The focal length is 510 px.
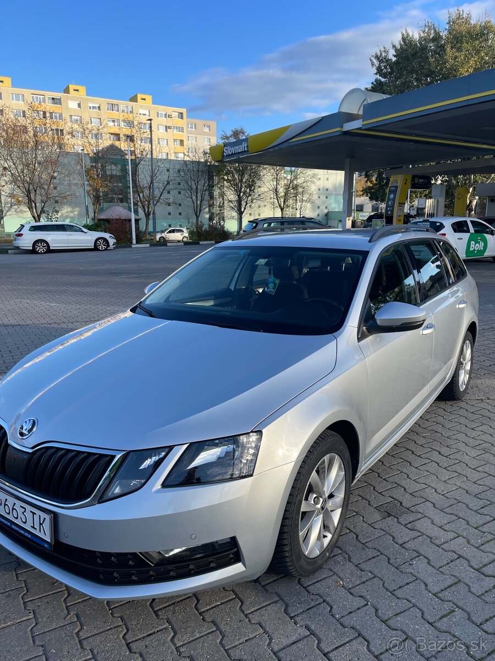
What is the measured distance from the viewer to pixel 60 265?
20.7 metres

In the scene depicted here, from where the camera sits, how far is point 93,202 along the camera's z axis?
170 feet

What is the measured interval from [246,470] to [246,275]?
1.97m

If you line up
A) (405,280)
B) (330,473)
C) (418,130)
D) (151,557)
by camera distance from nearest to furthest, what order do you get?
(151,557)
(330,473)
(405,280)
(418,130)

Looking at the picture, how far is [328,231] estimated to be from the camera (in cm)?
416

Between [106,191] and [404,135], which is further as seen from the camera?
[106,191]

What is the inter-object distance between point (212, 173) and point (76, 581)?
5881 centimetres

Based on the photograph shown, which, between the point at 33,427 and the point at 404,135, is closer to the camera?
the point at 33,427

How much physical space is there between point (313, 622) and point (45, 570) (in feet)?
3.97

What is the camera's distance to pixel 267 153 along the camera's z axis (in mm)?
23266

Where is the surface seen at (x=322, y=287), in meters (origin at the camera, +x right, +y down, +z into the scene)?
(0.48, -0.28, 3.31)

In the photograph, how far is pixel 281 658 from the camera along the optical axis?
83.4 inches

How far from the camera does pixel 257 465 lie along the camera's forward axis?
7.02 ft

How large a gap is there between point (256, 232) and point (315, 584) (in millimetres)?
2979

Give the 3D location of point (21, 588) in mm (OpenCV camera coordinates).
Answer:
(-1133, 1293, 2572)

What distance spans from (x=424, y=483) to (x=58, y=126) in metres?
55.6

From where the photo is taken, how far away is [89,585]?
2.13m

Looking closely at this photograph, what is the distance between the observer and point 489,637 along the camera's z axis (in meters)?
2.22

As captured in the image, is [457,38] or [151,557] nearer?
[151,557]

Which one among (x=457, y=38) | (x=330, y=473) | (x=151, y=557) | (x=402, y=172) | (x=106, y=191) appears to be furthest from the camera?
(x=106, y=191)

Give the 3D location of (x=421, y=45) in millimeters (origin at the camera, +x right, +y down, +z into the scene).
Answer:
(11587, -18969, 34219)

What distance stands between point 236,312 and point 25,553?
1773mm

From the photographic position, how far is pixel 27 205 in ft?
150
